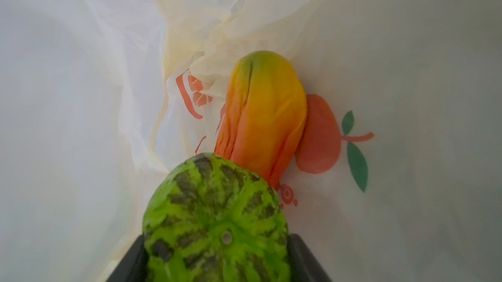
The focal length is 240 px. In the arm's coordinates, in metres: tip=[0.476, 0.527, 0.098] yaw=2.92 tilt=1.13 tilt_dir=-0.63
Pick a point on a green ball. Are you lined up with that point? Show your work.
Green ball: pixel (216, 212)
Where the gripper would land, going straight down: (338, 209)
Gap right in the picture ≈ 0.011 m, ignoring height (the point only appears left of the landing spot because of the viewpoint)
Gap up in the picture ≈ 0.020 m
Picture right, in the arm's axes = (cos(yaw), sin(yaw)) = (cos(2.92), sin(2.92)) = (-0.976, 0.220)
Picture up, in the arm's axes = (-sin(yaw), cos(yaw)) = (-0.220, -0.976)
Move = gap right × picture right + gap up × picture up = 0.011 × (-0.976, 0.220) + 0.020 × (-0.220, -0.976) = (-0.015, -0.017) m
New position = tip + move = (0.476, 0.527) + (-0.015, -0.017) = (0.461, 0.510) m
Length of the move = √((-0.015)² + (-0.017)²) = 0.023 m
Lined up (within 0.02 m)? 0.023 ≥ 0.02, so no
